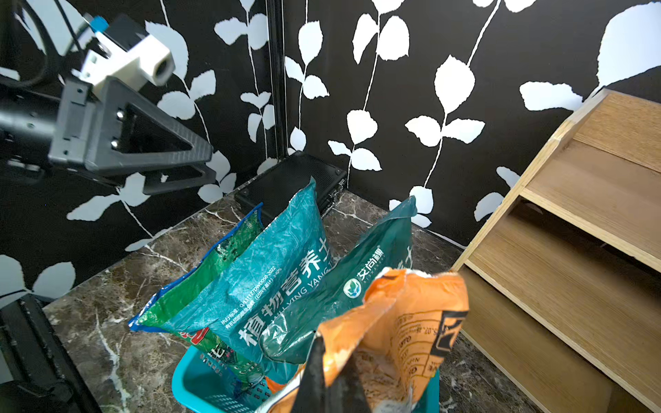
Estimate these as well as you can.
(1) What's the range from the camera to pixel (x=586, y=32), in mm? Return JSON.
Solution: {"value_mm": 364}
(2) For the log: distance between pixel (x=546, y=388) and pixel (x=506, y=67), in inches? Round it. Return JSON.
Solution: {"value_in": 22}
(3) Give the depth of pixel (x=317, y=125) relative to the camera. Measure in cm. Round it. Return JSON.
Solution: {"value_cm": 76}
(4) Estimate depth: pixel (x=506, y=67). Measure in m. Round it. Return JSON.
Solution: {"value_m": 0.44}
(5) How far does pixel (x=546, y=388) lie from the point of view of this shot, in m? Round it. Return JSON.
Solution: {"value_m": 0.42}
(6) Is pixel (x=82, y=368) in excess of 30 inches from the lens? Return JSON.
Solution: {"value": false}
